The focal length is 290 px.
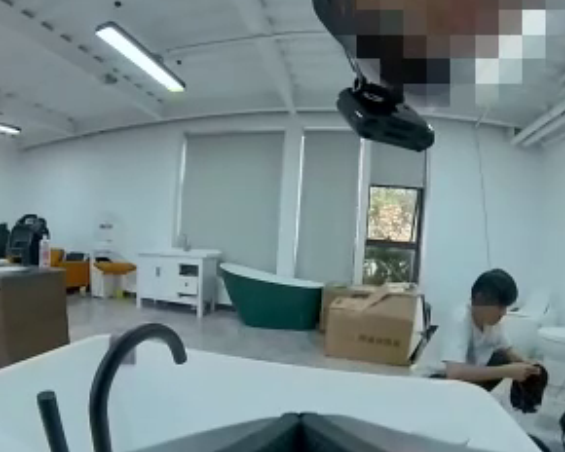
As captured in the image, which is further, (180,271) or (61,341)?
(180,271)

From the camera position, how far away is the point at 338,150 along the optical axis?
12.705 feet

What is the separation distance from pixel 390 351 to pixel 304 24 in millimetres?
2939

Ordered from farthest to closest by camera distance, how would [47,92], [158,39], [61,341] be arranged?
[47,92], [158,39], [61,341]

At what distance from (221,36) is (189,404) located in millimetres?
2982

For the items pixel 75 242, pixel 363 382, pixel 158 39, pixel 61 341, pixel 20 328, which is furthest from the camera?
pixel 75 242

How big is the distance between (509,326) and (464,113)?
251.8 centimetres

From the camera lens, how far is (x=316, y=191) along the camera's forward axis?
3909 millimetres

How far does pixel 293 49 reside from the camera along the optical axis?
2778mm

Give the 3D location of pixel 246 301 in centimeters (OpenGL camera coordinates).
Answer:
(-41.6, -85.1, -326.2)

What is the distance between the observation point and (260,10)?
217.5 cm

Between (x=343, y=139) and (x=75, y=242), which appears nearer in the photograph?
(x=343, y=139)

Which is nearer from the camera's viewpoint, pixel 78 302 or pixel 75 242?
pixel 78 302

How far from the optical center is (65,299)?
163.5 cm

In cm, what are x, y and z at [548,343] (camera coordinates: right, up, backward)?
(218.1, -89.4, -176.4)

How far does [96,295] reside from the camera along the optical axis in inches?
163.02

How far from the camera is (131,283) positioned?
166.40 inches

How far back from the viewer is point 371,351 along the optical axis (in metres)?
2.320

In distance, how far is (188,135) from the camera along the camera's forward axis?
4.326 m

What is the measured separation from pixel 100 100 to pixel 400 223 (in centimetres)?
456.5

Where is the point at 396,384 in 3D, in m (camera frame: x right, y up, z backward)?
(0.368, -0.504, -0.819)

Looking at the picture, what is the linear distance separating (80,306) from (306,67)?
4.107 metres

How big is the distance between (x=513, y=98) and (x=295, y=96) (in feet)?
8.531
